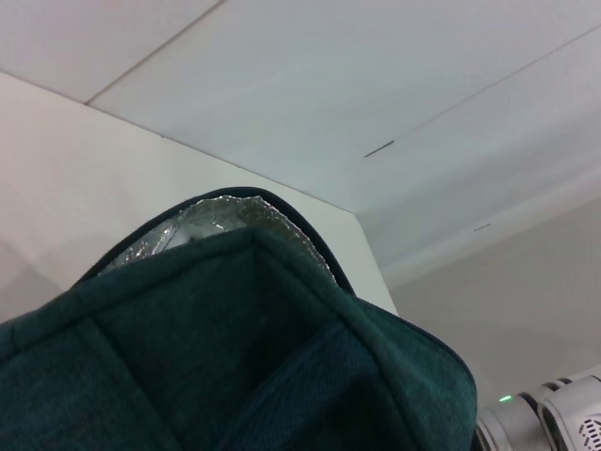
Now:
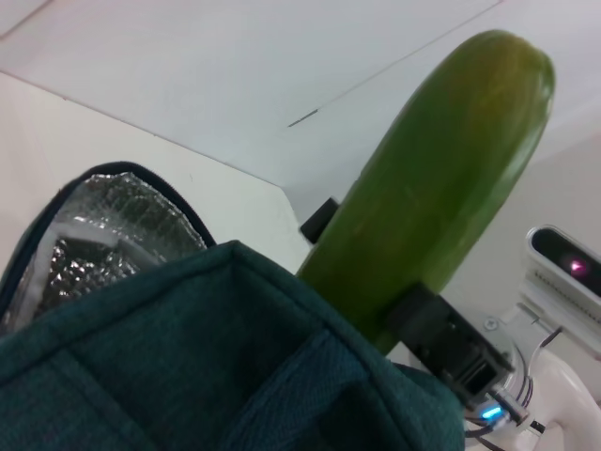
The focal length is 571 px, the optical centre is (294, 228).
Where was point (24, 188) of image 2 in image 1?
[127, 220]
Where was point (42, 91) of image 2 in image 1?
[142, 130]
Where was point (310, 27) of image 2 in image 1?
[390, 66]
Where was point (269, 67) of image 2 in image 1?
[348, 103]
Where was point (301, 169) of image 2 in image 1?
[374, 196]
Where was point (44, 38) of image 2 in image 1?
[147, 83]
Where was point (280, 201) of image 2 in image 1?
[352, 227]
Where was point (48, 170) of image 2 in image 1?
[146, 203]
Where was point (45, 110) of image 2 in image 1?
[144, 147]
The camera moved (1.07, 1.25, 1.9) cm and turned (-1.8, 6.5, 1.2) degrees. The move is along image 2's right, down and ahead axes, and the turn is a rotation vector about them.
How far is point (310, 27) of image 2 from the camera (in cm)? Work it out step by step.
Match in image 1: (390, 66)
Lens distortion: small
Without the rotation = (390, 66) rotated by (1.8, -6.5, -1.2) degrees = (321, 47)
Parallax in y = 47 − 27 = 20 px
Pixels from centre = 47 − 228 = -181 px
Depth = (focal length × move down − pixels from centre × move ahead) ÷ parallax = (571 × 1.25 − (-181) × 1.9) ÷ 20 = (713.75 − (-343.9)) ÷ 20 = 1057.65 ÷ 20 = 52.9 cm
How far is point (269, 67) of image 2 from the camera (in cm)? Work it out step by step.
Match in image 1: (348, 103)
Lens distortion: small
Without the rotation = (348, 103) rotated by (1.8, -6.5, -1.2) degrees = (280, 84)
Parallax in y = 84 − 67 = 17 px
Pixels from centre = 84 − 228 = -144 px
Depth = (focal length × move down − pixels from centre × move ahead) ÷ parallax = (571 × 1.25 − (-144) × 1.9) ÷ 17 = (713.75 − (-273.6)) ÷ 17 = 987.35 ÷ 17 = 58.1 cm
